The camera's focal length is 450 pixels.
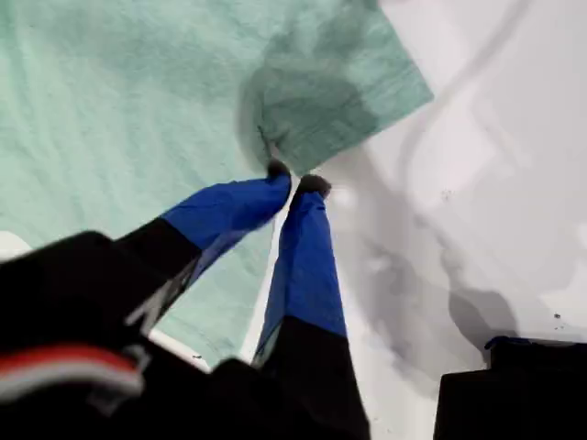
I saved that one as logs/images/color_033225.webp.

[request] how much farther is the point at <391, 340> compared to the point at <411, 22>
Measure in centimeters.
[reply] Approximately 8.4 centimetres
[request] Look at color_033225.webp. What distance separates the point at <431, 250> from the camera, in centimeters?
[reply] Approximately 25.5 centimetres
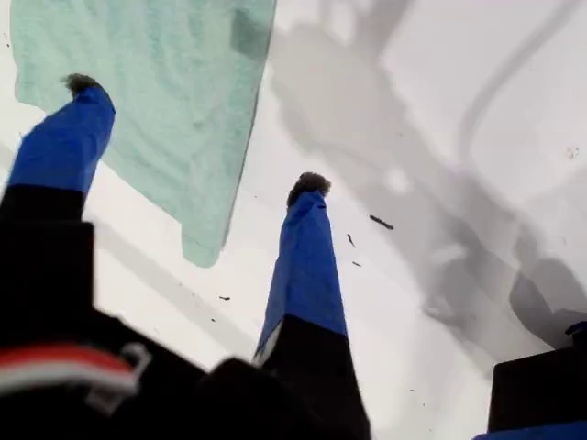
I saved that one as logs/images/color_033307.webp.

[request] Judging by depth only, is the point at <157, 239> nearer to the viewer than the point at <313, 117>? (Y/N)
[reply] N
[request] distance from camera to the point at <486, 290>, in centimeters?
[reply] Approximately 24.1 centimetres
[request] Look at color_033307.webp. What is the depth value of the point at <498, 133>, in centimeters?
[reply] Approximately 20.2 centimetres
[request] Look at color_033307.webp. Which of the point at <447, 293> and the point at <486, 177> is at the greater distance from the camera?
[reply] The point at <447, 293>
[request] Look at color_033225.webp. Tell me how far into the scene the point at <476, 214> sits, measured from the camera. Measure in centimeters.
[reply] Approximately 23.7 centimetres
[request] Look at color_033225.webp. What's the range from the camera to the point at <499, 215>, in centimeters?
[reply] Approximately 23.4 centimetres
